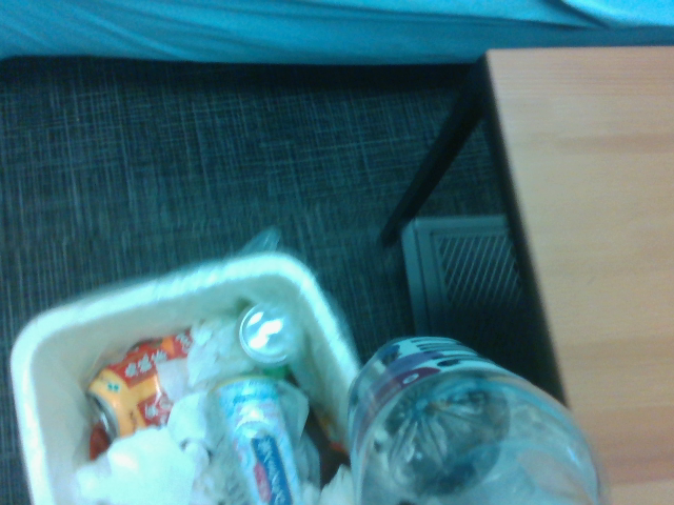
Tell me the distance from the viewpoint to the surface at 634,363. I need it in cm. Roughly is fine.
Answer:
approximately 41 centimetres
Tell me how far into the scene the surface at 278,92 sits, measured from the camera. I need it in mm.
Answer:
approximately 863 millimetres
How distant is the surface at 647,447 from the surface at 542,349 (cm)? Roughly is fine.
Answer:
approximately 8 centimetres
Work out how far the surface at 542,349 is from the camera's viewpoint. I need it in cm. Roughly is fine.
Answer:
approximately 42 centimetres
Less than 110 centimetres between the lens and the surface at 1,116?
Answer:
yes
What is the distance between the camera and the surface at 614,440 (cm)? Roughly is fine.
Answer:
approximately 40 centimetres
